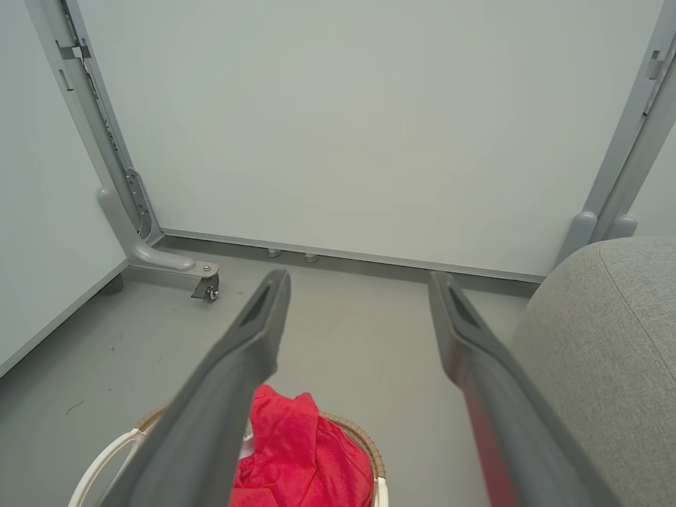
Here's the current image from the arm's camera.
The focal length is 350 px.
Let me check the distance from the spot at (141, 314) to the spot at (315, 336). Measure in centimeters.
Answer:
36.3 centimeters
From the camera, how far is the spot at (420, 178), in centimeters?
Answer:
61.2 centimeters
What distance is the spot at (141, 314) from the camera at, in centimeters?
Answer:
70.6 centimeters
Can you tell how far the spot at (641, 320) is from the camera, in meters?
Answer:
0.270 meters
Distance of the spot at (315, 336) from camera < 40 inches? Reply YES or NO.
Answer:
YES
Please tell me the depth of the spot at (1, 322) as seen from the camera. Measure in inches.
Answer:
20.0 inches
